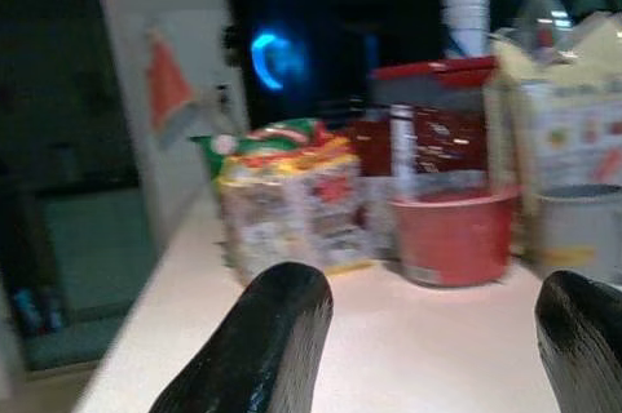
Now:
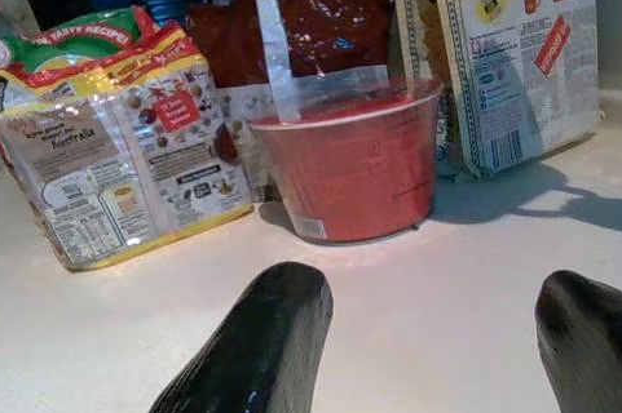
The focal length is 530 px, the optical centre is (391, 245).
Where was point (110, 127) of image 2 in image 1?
[290, 196]
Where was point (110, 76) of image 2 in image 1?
[294, 164]
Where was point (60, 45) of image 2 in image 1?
[264, 141]
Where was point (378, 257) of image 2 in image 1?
[460, 299]
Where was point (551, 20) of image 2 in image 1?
[605, 149]
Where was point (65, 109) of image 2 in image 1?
[266, 182]
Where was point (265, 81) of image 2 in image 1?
[394, 176]
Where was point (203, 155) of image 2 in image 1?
[343, 221]
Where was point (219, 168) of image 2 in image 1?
[354, 231]
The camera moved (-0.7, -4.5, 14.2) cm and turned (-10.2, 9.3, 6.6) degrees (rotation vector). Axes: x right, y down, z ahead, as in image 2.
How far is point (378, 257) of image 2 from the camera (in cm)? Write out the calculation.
In image 1: (460, 299)
Lens distortion: small
Without the rotation = (460, 299) rotated by (10.2, -9.3, -6.6) degrees = (374, 201)
Parallax in y = 201 - 257 = -56 px
Pixels from centre = 201 - 245 = -44 px
Depth = (focal length * move down - pixels from centre * move ahead) / parallax = (530 * (-4.5) - (-44) * 14.2) / (-56) = (-2385 - (-624.8)) / (-56) = -1760.2 / (-56) = 31.4 cm
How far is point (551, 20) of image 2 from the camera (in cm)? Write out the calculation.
In image 1: (605, 149)
Lens distortion: small
Without the rotation = (605, 149) rotated by (10.2, -9.3, -6.6) degrees = (501, 35)
Parallax in x = 501 - 551 = -50 px
Pixels from centre = 501 - 391 = 110 px
Depth = (focal length * move right - pixels from centre * move ahead) / parallax = (530 * (-0.7) - 110 * 14.2) / (-50) = (-371 - 1562) / (-50) = -1933 / (-50) = 38.7 cm
